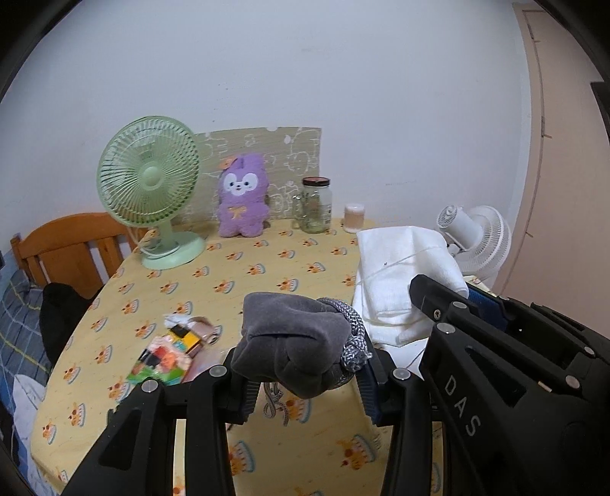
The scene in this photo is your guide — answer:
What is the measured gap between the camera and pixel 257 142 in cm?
58.2

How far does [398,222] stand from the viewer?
2.578 ft

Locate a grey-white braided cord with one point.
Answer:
[353, 343]

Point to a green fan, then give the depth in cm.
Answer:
[153, 191], 34.2 cm

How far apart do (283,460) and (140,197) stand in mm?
449

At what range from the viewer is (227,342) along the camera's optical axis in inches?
11.88

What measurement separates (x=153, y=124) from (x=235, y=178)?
27.8 centimetres

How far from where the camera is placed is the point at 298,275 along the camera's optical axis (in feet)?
1.474

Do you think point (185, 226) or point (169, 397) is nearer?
point (169, 397)

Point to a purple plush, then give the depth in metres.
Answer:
(242, 197), 0.555 metres

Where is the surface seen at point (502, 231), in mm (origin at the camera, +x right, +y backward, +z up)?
(619, -551, 113)

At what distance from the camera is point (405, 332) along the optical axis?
0.134m

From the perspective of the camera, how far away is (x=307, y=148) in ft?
2.016

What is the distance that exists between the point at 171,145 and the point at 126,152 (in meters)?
0.091

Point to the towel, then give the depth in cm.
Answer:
[400,267], 14.0 cm

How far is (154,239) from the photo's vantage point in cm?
50.0

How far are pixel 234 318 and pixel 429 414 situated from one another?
1.076 feet

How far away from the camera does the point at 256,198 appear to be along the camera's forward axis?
1.870 feet

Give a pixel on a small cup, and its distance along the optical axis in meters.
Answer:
(355, 218), 0.614 meters

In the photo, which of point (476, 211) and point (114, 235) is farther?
point (476, 211)

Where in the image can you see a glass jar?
(317,204)

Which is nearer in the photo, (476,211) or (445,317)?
(445,317)

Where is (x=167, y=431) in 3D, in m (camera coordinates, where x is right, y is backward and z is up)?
(-0.046, -0.052, -0.054)
